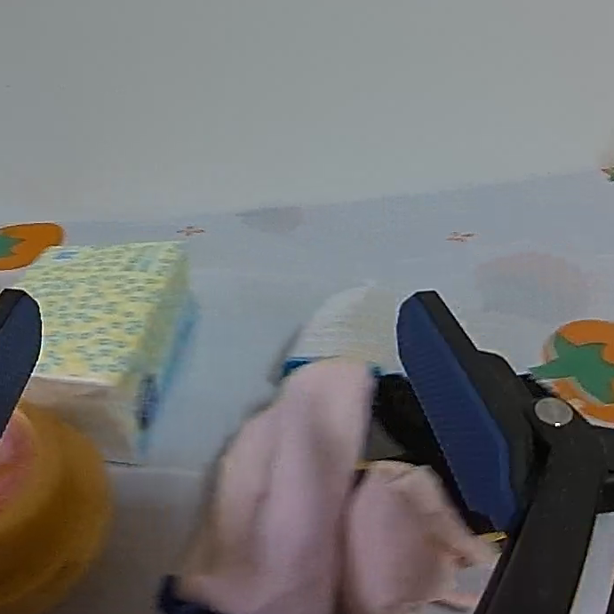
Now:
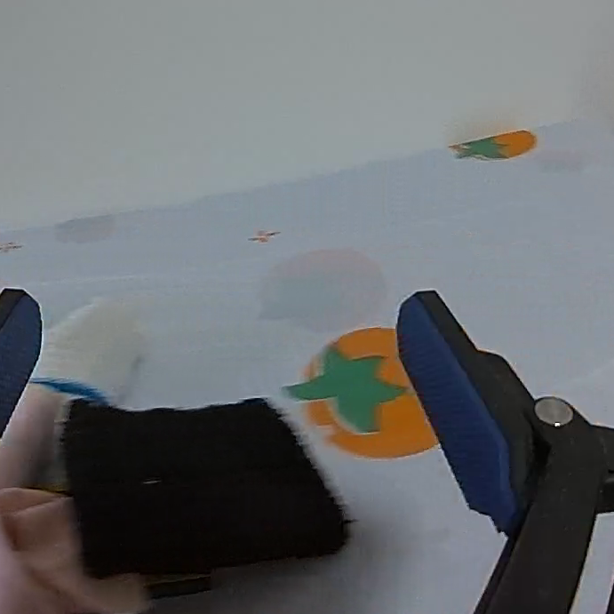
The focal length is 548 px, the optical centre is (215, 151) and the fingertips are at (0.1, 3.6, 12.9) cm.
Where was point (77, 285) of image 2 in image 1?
[279, 271]
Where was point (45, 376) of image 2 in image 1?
[332, 354]
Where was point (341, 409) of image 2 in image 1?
[582, 385]
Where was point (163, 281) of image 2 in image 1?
[376, 272]
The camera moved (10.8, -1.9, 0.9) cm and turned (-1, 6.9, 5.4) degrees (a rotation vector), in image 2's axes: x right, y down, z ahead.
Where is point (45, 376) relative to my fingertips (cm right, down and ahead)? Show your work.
Match in image 1: (332, 354)
Lens distortion: too large to triangulate
Depth by eye: about 21.8 cm
Right of the camera: about -7.4 cm
Down from the camera: about 9.9 cm
From the fingertips = (right, down, depth) - fingertips = (-7.4, 9.9, 21.8) - (0.1, 3.6, 12.9) = (-7.5, 6.3, 8.9) cm
Is that point where the fingertips would close? no
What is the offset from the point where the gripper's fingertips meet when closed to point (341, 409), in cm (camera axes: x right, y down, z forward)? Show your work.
Match in image 1: (582, 385)
Lens distortion: too large to triangulate
Depth by eye: about 21.8 cm
Right of the camera: about 5.6 cm
Down from the camera: about 11.4 cm
From the fingertips = (right, down, depth) - fingertips = (5.6, 11.4, 21.8) - (0.1, 3.6, 12.9) = (5.5, 7.8, 8.9) cm
Is that point where the fingertips would close? no
